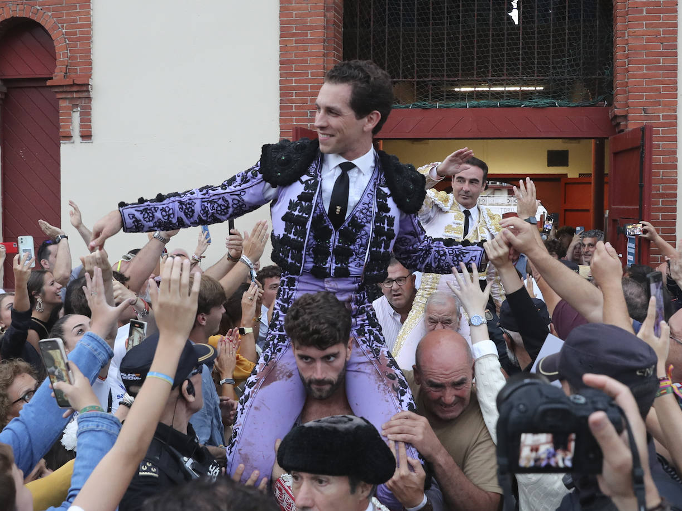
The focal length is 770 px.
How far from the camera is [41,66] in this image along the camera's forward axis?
31.2 feet

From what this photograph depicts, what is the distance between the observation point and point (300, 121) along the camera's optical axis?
28.8ft

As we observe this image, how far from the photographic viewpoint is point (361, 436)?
2525 mm

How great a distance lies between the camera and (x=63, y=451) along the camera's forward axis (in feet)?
11.6

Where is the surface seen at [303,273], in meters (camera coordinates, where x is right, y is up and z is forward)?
(-0.17, -0.08, 3.35)

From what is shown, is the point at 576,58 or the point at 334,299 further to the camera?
the point at 576,58

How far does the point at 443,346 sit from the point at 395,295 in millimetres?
2474

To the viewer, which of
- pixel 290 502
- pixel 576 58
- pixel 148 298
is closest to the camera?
pixel 290 502

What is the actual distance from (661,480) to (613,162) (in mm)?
7029

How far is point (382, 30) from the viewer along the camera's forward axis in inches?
368

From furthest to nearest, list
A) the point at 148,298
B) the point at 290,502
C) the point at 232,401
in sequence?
the point at 148,298 → the point at 232,401 → the point at 290,502

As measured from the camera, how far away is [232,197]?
11.0ft

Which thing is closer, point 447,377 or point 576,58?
point 447,377

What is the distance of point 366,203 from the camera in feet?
11.0

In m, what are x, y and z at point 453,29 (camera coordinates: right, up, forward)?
(1.36, 2.75, 9.31)

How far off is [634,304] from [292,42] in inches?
225

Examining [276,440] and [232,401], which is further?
[232,401]

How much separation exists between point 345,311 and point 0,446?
1429 millimetres

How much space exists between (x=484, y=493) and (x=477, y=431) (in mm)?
313

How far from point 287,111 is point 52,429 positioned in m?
6.45

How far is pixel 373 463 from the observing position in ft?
8.19

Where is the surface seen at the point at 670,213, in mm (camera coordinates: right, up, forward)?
(3536, 446, 8221)

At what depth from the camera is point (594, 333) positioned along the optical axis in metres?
1.99
